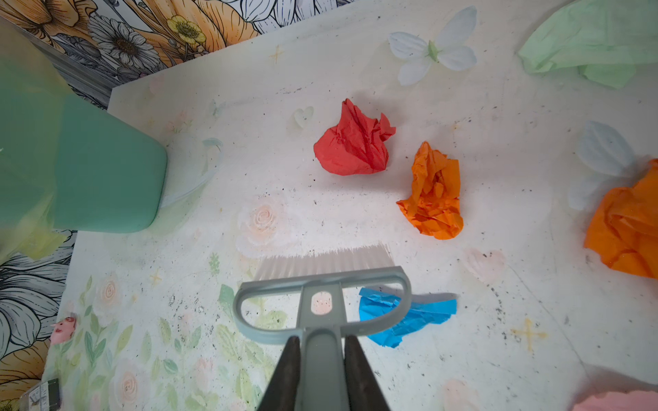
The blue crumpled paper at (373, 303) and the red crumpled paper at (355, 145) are 172 millimeters apart.
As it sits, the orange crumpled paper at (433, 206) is 58 millimeters tall.
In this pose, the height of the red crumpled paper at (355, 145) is 54 millimeters.
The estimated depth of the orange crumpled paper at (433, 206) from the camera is 241 millimeters.
